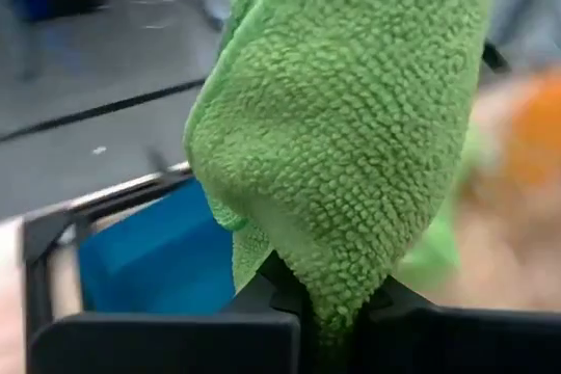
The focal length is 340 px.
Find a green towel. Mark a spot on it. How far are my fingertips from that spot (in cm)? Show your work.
Where the fingertips would meet: at (313, 248), depth: about 11.0 cm
Green towel: at (326, 130), depth: about 7.6 cm
Ahead = object depth - fingertip depth = 7.6 - 11.0 = -3.4 cm
Right of the fingertips: about 0.0 cm
Down from the fingertips: about -3.2 cm
Straight-line distance = sqrt(ahead^2 + right^2 + down^2) = sqrt((-3.4)^2 + 0.0^2 + (-3.2)^2) = 4.7 cm
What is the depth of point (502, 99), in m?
0.581
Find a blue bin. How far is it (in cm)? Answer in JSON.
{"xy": [156, 261], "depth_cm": 40.8}
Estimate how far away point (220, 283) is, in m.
0.399
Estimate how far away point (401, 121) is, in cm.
7.3
